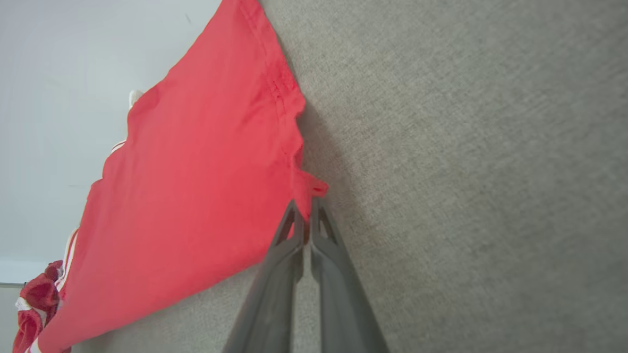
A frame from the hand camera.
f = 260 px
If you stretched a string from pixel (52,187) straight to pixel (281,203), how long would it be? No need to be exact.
I'd say 0.86 meters.
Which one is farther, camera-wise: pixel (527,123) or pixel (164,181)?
It would be pixel (164,181).
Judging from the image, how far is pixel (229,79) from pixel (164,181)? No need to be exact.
It comes to 0.11 meters.
